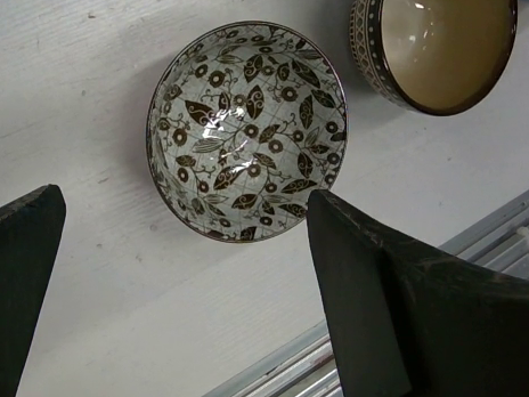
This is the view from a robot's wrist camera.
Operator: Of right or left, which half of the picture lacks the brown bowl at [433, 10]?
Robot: left
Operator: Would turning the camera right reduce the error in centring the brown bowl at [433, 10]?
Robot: yes
